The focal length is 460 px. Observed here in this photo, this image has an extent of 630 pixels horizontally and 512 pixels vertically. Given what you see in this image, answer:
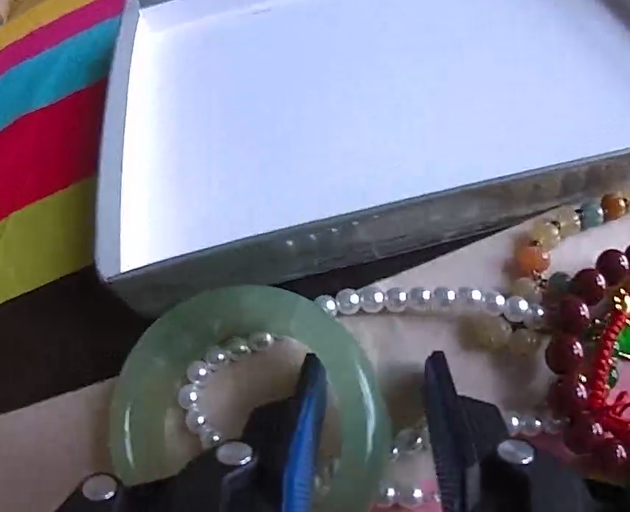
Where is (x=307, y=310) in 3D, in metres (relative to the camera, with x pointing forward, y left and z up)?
(0.117, 0.002, -0.014)

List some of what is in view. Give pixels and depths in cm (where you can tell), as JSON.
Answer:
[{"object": "pale green bangle", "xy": [172, 359]}, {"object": "grey box", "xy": [451, 220], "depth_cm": 13.2}, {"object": "pearl strand", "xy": [423, 299]}]

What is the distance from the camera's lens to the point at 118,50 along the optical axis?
0.546 feet

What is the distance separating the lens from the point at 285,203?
15.3cm

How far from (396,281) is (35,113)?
0.206 m

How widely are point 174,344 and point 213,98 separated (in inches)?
4.16

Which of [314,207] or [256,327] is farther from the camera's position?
[314,207]

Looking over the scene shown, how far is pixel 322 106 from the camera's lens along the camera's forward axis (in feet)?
0.566

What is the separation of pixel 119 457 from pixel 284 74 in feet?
0.515

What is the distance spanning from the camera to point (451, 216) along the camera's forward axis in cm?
13.0

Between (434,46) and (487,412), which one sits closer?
(487,412)

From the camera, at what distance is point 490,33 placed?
188 mm

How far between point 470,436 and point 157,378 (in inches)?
3.51

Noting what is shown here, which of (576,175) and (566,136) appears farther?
(566,136)

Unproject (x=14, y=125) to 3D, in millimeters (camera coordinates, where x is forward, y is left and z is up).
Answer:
(202, 167, 69)

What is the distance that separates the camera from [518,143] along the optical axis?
15.7 centimetres

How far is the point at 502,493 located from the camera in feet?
0.216

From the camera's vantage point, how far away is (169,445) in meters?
0.122
